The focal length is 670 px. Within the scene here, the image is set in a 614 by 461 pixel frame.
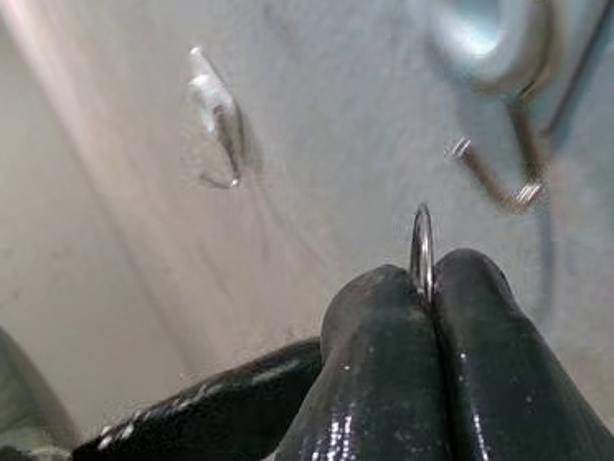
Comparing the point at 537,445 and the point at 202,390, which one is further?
the point at 202,390

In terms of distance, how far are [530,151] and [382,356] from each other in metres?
0.083

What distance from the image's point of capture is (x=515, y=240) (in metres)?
0.157

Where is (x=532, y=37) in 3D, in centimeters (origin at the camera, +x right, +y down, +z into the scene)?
(3.9, -3.3, 11.2)

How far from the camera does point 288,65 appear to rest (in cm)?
23.7

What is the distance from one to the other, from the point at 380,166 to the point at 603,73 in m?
0.100

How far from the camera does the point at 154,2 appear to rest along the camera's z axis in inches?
14.00

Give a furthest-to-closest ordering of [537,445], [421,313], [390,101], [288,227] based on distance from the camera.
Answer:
1. [288,227]
2. [390,101]
3. [421,313]
4. [537,445]

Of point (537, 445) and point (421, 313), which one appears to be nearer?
point (537, 445)

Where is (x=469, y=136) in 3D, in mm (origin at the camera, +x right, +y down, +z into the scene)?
(39, -22, 156)

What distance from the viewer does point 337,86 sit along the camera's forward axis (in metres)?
0.209

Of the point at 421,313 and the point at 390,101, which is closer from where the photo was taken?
the point at 421,313

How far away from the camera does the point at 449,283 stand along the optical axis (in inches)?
3.57

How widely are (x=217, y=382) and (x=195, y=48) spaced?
19.0 centimetres

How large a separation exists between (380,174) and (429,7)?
0.265 ft

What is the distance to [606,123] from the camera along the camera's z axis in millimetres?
115

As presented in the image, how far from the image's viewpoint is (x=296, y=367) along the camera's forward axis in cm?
18.5

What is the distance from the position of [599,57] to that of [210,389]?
5.21 inches

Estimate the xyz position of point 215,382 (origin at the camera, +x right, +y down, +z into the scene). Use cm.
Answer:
(-2.5, 4.3, 18.9)

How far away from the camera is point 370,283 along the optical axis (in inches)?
3.49

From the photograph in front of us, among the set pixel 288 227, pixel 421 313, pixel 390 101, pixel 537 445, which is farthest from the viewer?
pixel 288 227

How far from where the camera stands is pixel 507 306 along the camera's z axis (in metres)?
0.081

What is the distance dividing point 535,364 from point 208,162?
1.154 feet
